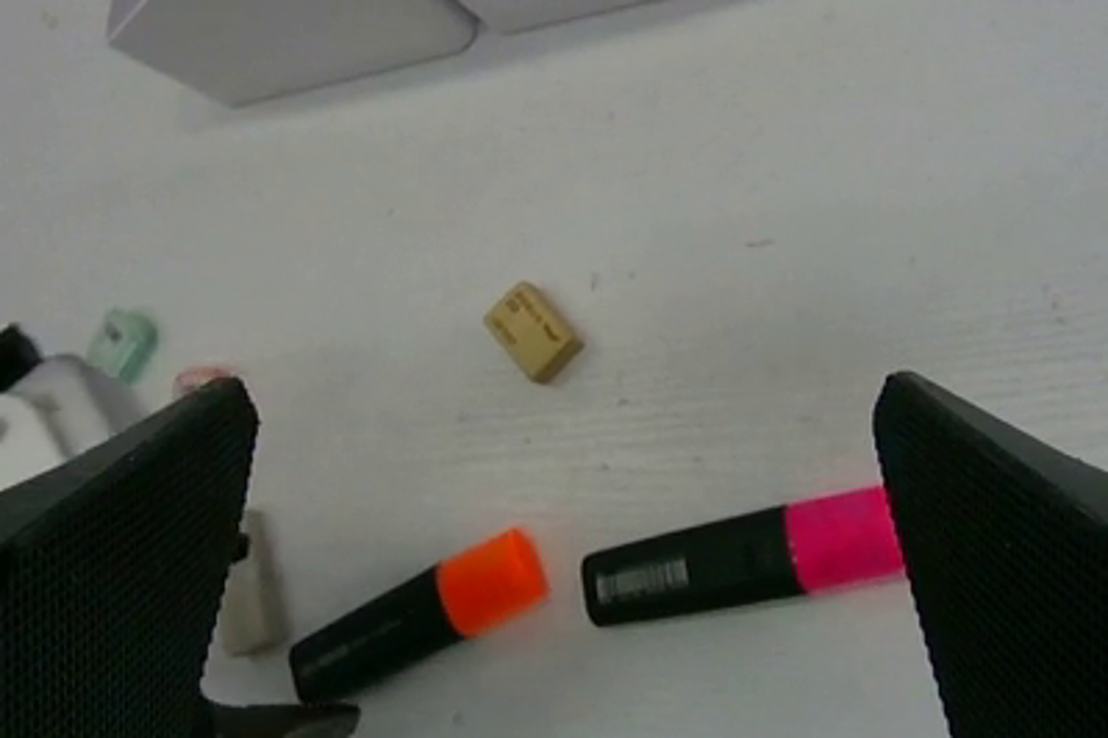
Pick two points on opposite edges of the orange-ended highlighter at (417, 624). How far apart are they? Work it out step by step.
True span ≈ 2.6 cm
Endpoints: (399, 586), (432, 653)
Span in the image = sqrt((432 - 399)^2 + (653 - 586)^2) = 75 px
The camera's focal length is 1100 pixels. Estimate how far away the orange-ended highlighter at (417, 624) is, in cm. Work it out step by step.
Distance = focal length * true span / span in the image = 1100 * 2.6 / 75 = 38.1 cm
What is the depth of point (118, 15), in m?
0.465
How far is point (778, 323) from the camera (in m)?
0.367
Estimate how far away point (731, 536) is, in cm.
33.8
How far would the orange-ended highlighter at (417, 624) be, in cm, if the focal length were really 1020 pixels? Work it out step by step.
Distance = focal length * true span / span in the image = 1020 * 2.6 / 75 = 35.4 cm
